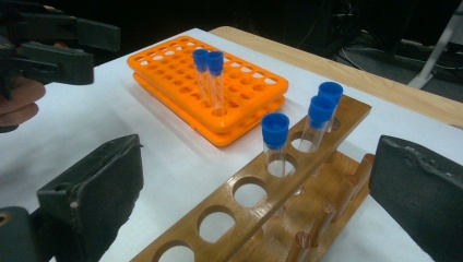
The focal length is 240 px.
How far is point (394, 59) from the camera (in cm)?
165.7
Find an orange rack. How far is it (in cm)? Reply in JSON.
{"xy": [161, 64], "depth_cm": 36.5}
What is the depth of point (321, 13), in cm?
139.3
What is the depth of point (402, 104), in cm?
36.7
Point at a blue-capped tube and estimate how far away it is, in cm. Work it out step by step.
Position in the image: (322, 104)
Endpoints: (309, 152), (325, 96)
Size in pixels = √((325 − 309)² + (152 − 96)²) = 58 px
Actual size ≈ 4.2 cm
Distance = focal length × actual size ÷ size in pixels = 240 × 4.2 ÷ 58 = 17.4 cm
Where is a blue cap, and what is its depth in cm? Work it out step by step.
Position in the image: (275, 121)
Endpoints: (275, 112), (275, 147)
Size in pixels = 147 − 112 = 35 px
Actual size ≈ 2.1 cm
Distance = focal length × actual size ÷ size in pixels = 240 × 2.1 ÷ 35 = 14.4 cm
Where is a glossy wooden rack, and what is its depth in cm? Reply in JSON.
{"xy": [303, 212], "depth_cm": 21.2}
